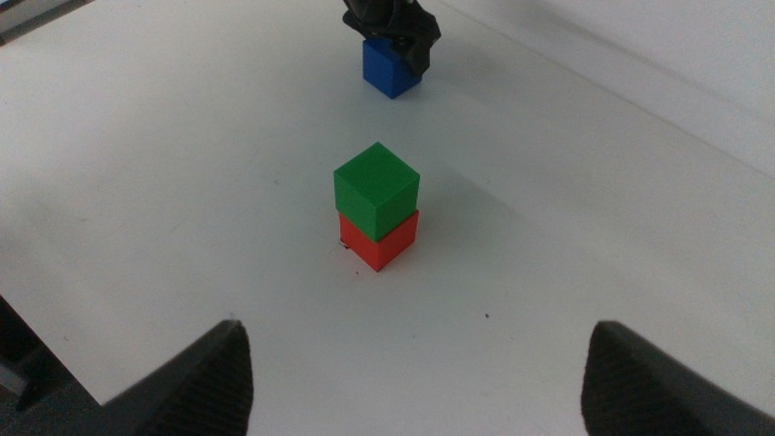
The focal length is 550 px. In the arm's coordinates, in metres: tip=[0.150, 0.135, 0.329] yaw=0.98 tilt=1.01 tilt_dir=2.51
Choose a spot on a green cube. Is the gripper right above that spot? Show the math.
Green cube: at (375, 181)
Spot straight below the gripper: below the picture
Error right in the picture ≈ -0.003 m
Error up in the picture ≈ 0.238 m
Picture right, in the arm's axes = (cos(yaw), sin(yaw)) = (cos(0.98), sin(0.98)) = (0.557, 0.830)
Picture up, in the arm's axes = (-sin(yaw), cos(yaw)) = (-0.830, 0.557)
Move = error right × picture right + error up × picture up = -0.003 × (0.557, 0.830) + 0.238 × (-0.830, 0.557) = (-0.199, 0.130) m
Target = tip + move = (0.150, 0.135) + (-0.199, 0.130) = (-0.049, 0.265) m
Distance to move = √((-0.199)² + 0.130²) = 0.238 m
Lined up (within 0.02 m)? 0.238 ≥ 0.02, so no
